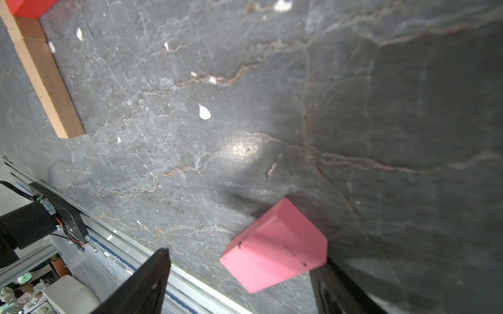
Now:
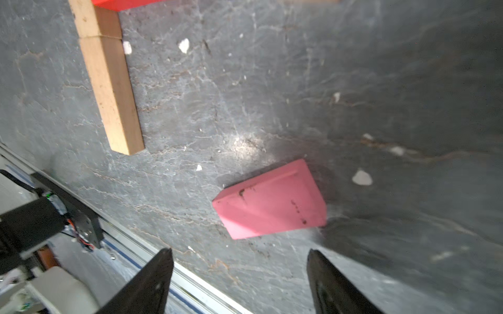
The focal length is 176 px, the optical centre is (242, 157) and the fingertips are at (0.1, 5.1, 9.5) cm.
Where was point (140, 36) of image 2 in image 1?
[55, 34]
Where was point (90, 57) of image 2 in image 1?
[24, 59]
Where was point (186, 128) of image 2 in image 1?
[101, 106]
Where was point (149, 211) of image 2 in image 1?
[105, 194]
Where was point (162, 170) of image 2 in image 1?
[101, 151]
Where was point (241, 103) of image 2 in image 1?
[122, 71]
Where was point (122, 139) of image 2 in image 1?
[60, 124]
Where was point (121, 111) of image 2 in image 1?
[54, 100]
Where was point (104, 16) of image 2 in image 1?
[26, 23]
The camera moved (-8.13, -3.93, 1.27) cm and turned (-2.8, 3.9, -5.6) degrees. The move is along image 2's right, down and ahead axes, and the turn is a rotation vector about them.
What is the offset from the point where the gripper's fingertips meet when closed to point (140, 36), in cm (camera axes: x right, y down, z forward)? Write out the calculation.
In image 1: (55, 34)
Lens distortion: small
Without the rotation = (55, 34) rotated by (2.8, -3.9, 5.6) degrees = (34, -11)
Disparity in x = 34 − 140 = -106 px
Pixels from centre = 34 − 242 = -208 px
Depth = (focal length × move right − pixels from centre × move ahead) / disparity = (176 × (-8.13) − (-208) × 1.27) / (-106) = (-1430.88 − (-264.16)) / (-106) = -1166.72 / (-106) = 11.0 cm
Right of the camera ≈ -6.4 cm
Down from the camera ≈ -7.1 cm
From the fingertips = (right, down, depth) − fingertips = (-6.4, -7.1, 11.0) − (0.1, 5.1, 9.5) = (-6.5, -12.2, 1.5) cm
Between the fingers? no
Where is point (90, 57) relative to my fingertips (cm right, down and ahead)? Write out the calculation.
In image 1: (24, 59)
Lens distortion: small
Without the rotation = (24, 59) rotated by (2.8, -3.9, 5.6) degrees = (-5, 13)
Disparity in x = -5 − 90 = -95 px
Pixels from centre = -5 − 242 = -247 px
Depth = (focal length × move right − pixels from centre × move ahead) / disparity = (176 × (-8.13) − (-247) × 1.27) / (-95) = (-1430.88 − (-313.69)) / (-95) = -1117.19 / (-95) = 11.8 cm
Right of the camera ≈ -10.2 cm
Down from the camera ≈ -6.3 cm
From the fingertips = (right, down, depth) − fingertips = (-10.2, -6.3, 11.8) − (0.1, 5.1, 9.5) = (-10.3, -11.4, 2.3) cm
Between the fingers? no
